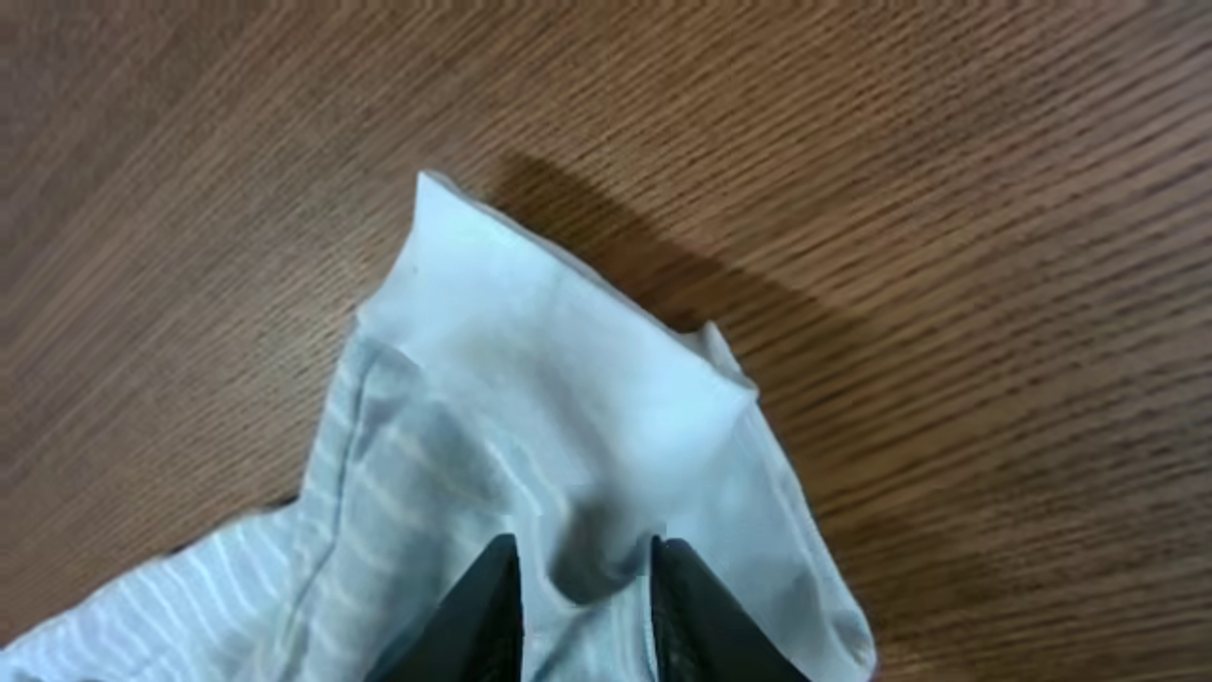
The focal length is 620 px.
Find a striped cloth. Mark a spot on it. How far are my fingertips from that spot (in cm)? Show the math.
Where the fingertips would meet: at (599, 564), depth ≈ 9.5 cm
Striped cloth: at (536, 419), depth ≈ 12.5 cm
Forward = object depth − fingertip depth = 12.5 − 9.5 = 3.0 cm
Right of the fingertips ≈ -1.3 cm
Down from the fingertips ≈ -1.8 cm
Straight-line distance = √(forward² + right² + down²) = √(3.0² + (-1.3)² + (-1.8)²) = 3.7 cm
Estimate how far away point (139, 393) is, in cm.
17.3
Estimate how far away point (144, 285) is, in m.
0.166
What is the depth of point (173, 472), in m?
0.173
